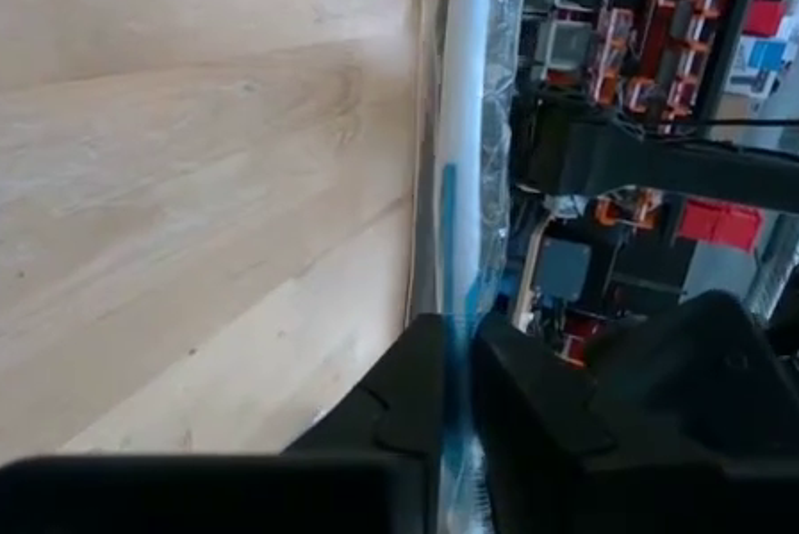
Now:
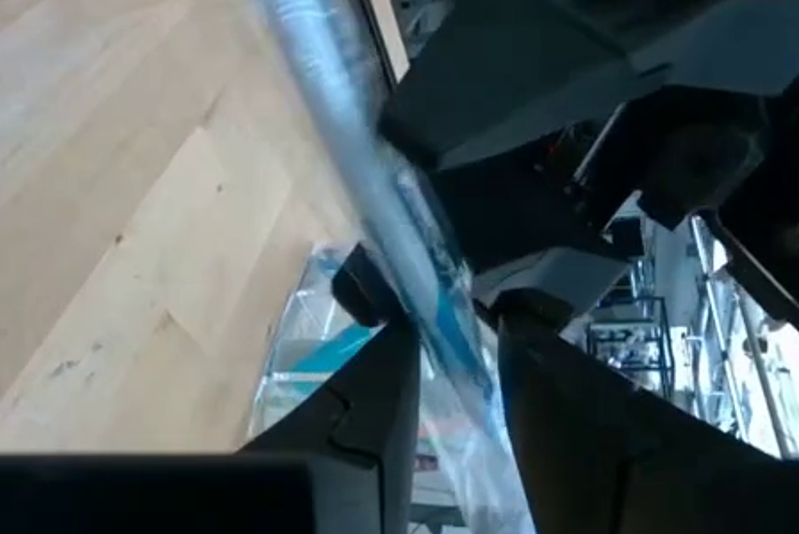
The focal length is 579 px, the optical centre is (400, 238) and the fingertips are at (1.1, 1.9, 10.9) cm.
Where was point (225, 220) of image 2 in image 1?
[271, 362]
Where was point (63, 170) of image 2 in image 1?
[188, 281]
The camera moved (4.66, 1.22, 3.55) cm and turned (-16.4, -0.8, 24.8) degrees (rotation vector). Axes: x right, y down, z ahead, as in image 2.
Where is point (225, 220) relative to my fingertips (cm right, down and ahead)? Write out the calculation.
Same point in image 1: (271, 362)
Lens distortion: small
Without the rotation = (271, 362) rotated by (16.4, 0.8, -24.8) degrees = (310, 239)
Shift in x = 310 - 225 = 85 px
Pixels from centre = 310 - 400 = -90 px
Depth = (focal length * move right - pixels from centre * move ahead) / shift = (579 * 4.66 - (-90) * 3.55) / 85 = (2698.14 - (-319.5)) / 85 = 3017.64 / 85 = 35.5 cm
Right of the camera = (x - centre x) * depth / focal length = (225 - 400) * 35.5 / 579 = -10.7 cm
Down from the camera = (y - centre y) * depth / focal length = (220 - 238) * 35.5 / 579 = -1.1 cm
From the fingertips = (right, down, depth) - fingertips = (-10.7, -1.1, 35.5) - (1.1, 1.9, 10.9) = (-11.8, -3.0, 24.6) cm
Would the fingertips close on that exact spot? no
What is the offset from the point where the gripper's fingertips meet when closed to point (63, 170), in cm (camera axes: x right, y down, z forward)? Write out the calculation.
Same point in image 1: (188, 281)
Lens distortion: small
Without the rotation = (188, 281) rotated by (16.4, 0.8, -24.8) degrees = (199, 203)
Shift in x = 199 - 63 = 136 px
Pixels from centre = 199 - 400 = -201 px
Depth = (focal length * move right - pixels from centre * move ahead) / shift = (579 * 4.66 - (-201) * 3.55) / 136 = (2698.14 - (-713.55)) / 136 = 3411.69 / 136 = 25.1 cm
Right of the camera: about -14.8 cm
Down from the camera: about -3.0 cm
From the fingertips = (right, down, depth) - fingertips = (-14.8, -3.0, 25.1) - (1.1, 1.9, 10.9) = (-15.9, -4.9, 14.2) cm
Would the fingertips close on that exact spot? no
